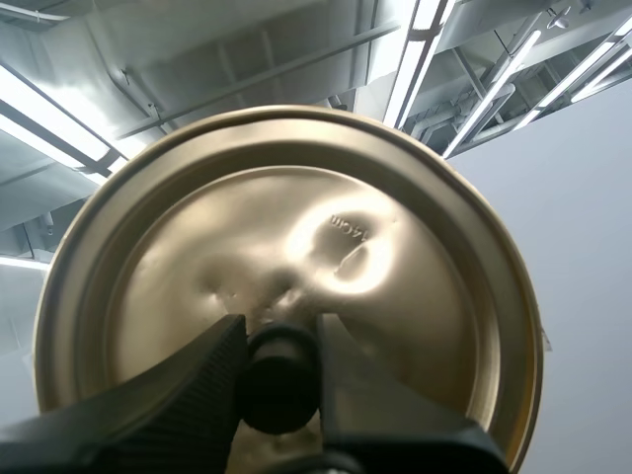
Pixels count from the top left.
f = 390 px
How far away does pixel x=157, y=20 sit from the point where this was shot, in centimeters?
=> 165.3
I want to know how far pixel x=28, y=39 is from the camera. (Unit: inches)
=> 62.0
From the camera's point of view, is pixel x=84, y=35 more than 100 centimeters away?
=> Yes
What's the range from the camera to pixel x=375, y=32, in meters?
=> 2.060
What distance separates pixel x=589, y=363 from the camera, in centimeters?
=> 42.8
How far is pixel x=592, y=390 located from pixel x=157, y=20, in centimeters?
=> 194.6
